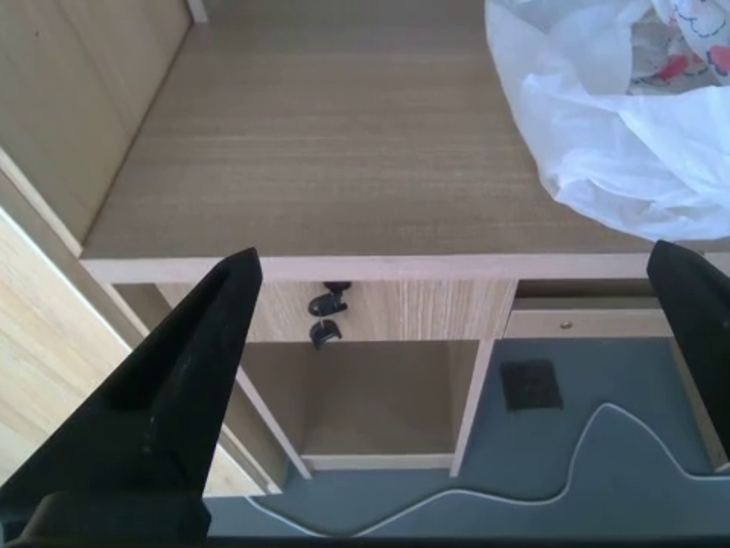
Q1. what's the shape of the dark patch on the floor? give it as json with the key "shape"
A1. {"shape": "square"}

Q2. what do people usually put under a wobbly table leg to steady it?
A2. a folded piece of paper

Q3. Determine the additional camera distance of the spot at (224, 92) over the spot at (0, 63). Answer in a sentence.
A3. I'd say 16.9 cm.

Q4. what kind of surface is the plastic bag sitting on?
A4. a wooden desk or shelf

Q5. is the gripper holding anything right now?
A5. no, nothing

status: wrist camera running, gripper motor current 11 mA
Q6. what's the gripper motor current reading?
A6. the gripper motor current is 11 mA.

Q7. I'm trying to figure out if the bag at (680, 124) or the spot at (625, 203) is closer to the camera. Which? Answer in a sentence.
A7. Pretty sure it's the bag at (680, 124).

Q8. What's the range from the camera to the spot at (683, 47)? Tell me briefly.
A8. Somewhere near 42.6 cm.

